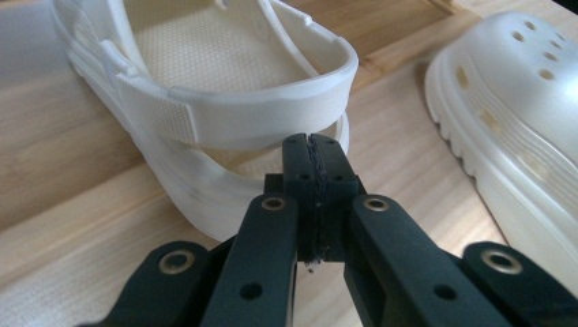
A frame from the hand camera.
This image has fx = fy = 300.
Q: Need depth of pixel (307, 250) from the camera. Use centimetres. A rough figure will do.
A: 9 cm.
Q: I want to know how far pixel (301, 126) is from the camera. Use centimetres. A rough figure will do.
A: 12 cm.
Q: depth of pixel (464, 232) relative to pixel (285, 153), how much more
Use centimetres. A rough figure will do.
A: 8 cm.
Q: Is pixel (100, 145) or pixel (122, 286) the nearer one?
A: Pixel (122, 286).
